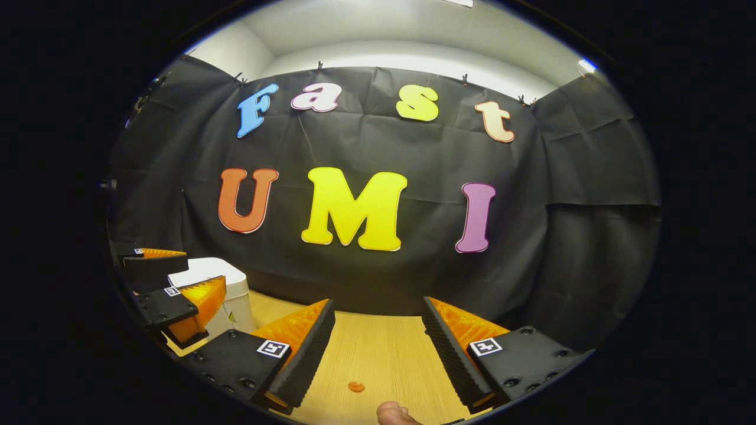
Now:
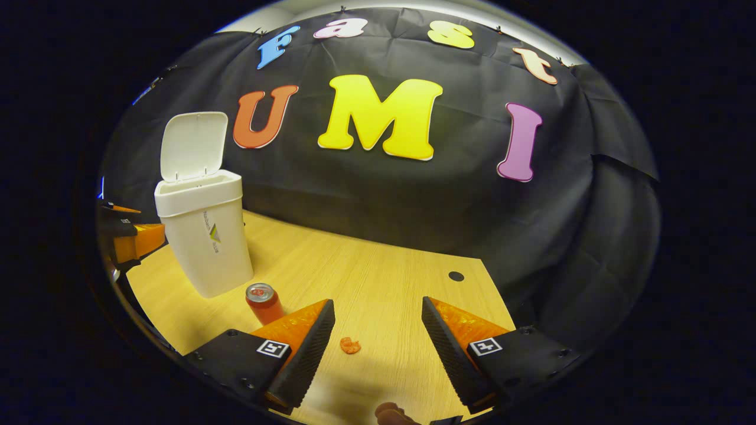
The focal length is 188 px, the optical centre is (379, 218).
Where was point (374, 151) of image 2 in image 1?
[351, 246]
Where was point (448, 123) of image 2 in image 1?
[412, 212]
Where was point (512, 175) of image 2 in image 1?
[469, 249]
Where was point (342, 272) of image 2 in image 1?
[337, 343]
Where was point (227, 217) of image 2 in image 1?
[240, 307]
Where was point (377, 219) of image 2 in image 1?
[358, 297]
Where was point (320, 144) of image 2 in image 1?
[304, 239]
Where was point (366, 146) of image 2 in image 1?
[344, 242]
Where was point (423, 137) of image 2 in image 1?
[391, 231]
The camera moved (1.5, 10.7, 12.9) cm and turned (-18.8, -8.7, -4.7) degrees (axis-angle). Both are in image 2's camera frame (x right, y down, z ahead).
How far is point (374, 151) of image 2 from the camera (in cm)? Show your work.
In image 1: (351, 246)
Lens distortion: too large to triangulate
Depth ≈ 52.0 cm
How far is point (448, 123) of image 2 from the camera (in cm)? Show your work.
In image 1: (412, 212)
Lens distortion: too large to triangulate
Depth ≈ 44.8 cm
